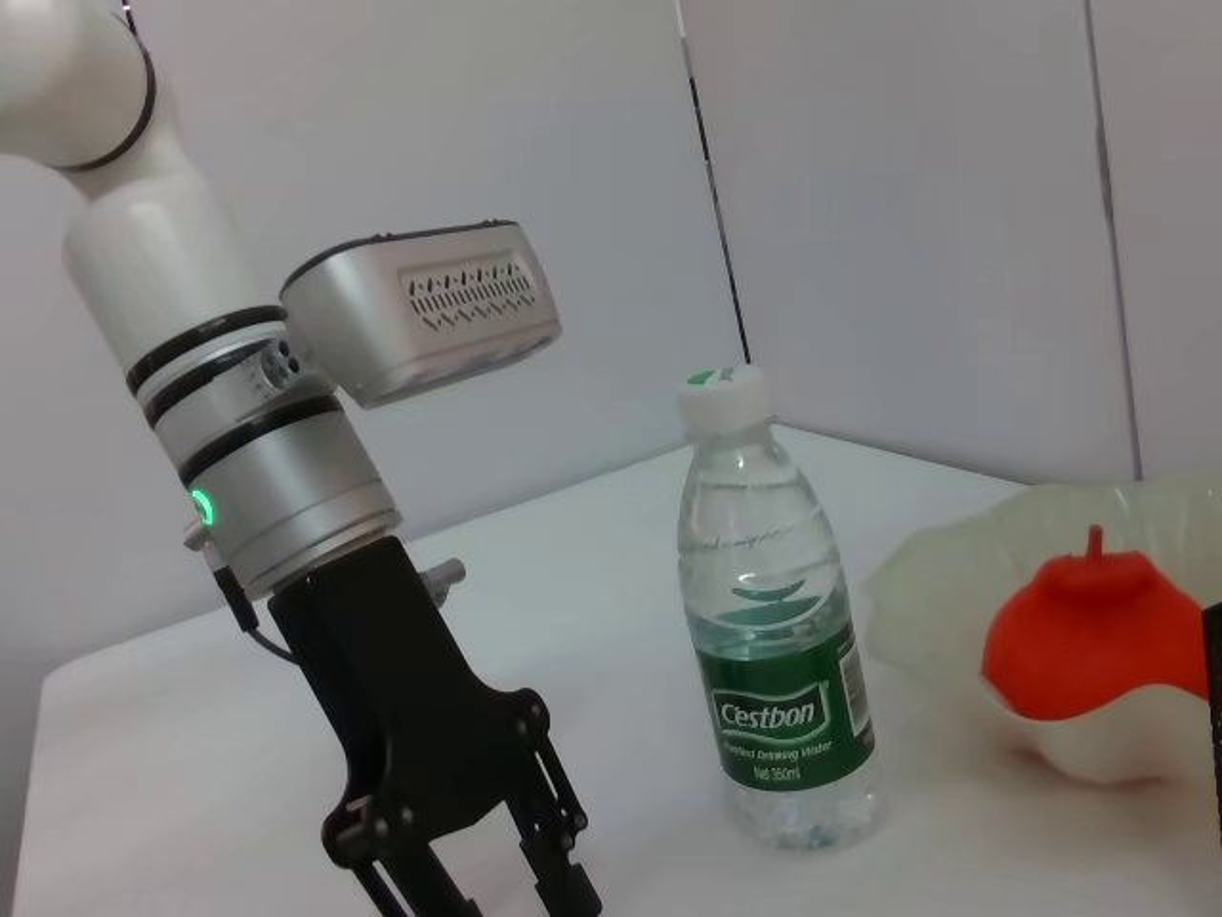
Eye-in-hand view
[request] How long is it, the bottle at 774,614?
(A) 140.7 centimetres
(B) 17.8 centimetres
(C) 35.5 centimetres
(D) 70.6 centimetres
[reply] B
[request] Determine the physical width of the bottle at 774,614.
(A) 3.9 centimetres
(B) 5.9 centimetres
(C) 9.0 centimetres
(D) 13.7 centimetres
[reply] B
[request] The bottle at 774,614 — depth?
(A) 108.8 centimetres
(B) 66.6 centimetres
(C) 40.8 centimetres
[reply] C
